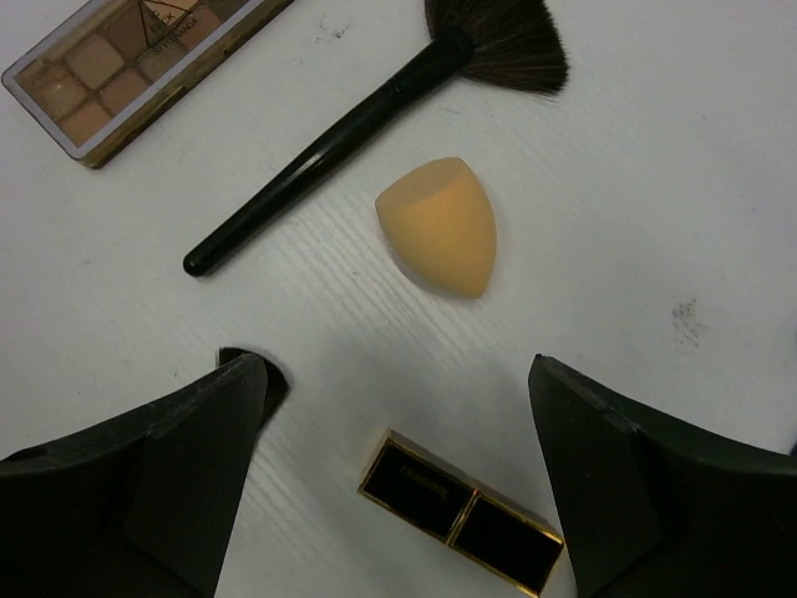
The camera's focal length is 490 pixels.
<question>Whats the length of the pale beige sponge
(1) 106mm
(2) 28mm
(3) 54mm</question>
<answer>(3) 54mm</answer>
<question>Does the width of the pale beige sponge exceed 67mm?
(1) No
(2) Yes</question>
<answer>(1) No</answer>
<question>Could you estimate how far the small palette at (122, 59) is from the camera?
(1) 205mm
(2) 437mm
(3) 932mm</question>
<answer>(1) 205mm</answer>
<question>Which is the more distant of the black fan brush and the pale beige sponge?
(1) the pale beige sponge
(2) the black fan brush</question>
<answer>(2) the black fan brush</answer>
